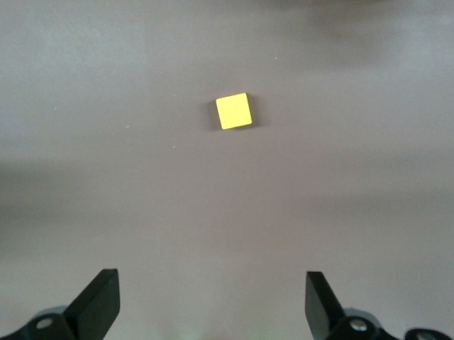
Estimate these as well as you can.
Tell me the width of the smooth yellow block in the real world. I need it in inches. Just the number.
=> 1.9
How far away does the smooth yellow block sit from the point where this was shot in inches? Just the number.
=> 19.8
